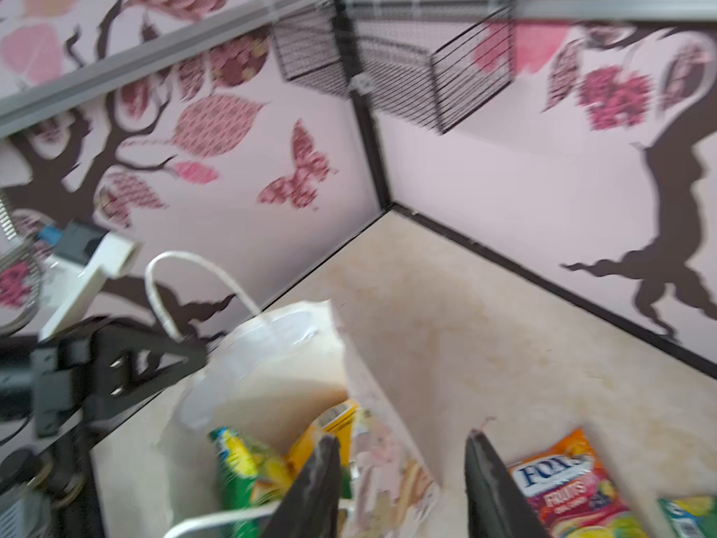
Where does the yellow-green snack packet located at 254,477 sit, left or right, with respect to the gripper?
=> left
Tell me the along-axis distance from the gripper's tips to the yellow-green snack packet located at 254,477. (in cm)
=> 11.4
